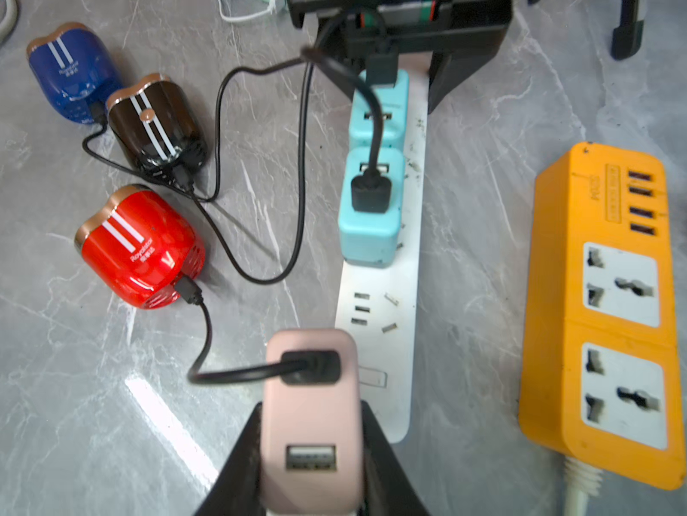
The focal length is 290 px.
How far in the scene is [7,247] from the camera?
180 mm

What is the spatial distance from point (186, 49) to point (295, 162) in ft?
0.493

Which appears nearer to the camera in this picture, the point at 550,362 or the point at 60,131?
the point at 550,362

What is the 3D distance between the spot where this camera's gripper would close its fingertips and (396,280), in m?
0.084

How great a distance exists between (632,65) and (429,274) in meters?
0.230

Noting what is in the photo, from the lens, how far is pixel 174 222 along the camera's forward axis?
0.160m

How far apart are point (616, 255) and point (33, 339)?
0.342 m

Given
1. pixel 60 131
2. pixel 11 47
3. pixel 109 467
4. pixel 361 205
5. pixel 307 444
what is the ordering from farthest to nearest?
pixel 11 47 → pixel 60 131 → pixel 109 467 → pixel 361 205 → pixel 307 444

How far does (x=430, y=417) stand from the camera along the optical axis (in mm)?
167

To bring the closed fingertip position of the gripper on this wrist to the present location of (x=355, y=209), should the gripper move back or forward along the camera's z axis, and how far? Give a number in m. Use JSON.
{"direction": "forward", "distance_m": 0.024}

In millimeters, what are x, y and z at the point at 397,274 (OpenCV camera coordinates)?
(28, 8, 161)

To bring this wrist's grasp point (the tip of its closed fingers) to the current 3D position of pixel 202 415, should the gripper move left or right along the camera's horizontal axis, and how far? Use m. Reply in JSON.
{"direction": "left", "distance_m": 0.071}

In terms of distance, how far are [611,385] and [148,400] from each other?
0.778 feet

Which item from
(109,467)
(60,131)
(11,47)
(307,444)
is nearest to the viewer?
(307,444)

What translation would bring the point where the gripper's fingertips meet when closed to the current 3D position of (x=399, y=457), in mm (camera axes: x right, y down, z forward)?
(39, 50, 65)

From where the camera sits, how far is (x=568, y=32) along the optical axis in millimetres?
255

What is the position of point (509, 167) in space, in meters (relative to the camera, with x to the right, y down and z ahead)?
(0.114, -0.060, 0.215)

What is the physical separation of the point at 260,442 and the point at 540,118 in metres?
0.266

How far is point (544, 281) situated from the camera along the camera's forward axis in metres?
0.176

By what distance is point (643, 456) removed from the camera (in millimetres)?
139

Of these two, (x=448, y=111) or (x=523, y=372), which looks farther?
(x=448, y=111)

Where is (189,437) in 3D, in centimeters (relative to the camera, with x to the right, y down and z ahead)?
(-8.8, 9.4, 15.6)

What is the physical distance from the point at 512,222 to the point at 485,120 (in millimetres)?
77

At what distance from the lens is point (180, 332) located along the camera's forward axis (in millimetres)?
171

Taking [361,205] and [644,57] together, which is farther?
[644,57]

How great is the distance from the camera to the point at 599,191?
0.176 m

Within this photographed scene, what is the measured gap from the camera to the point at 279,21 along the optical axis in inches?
9.86
